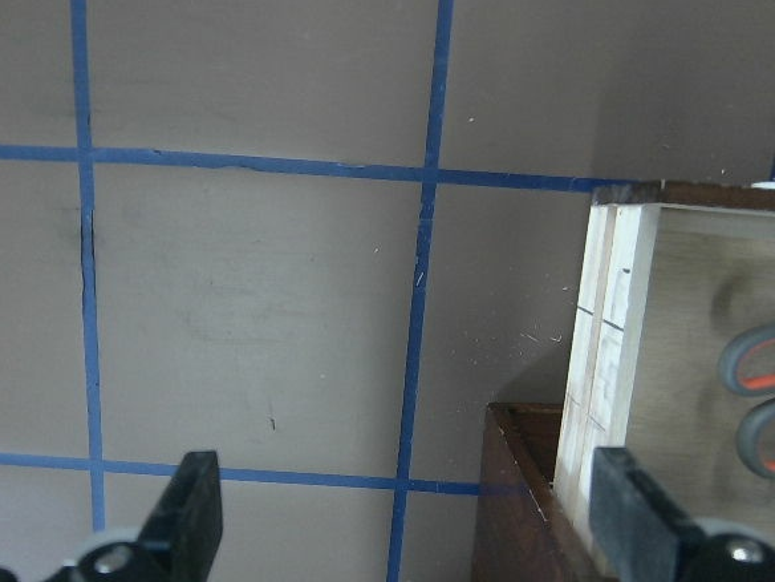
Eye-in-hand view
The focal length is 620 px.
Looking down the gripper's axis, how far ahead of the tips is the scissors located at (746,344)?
174mm.
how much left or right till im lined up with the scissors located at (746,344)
Right by 189mm.
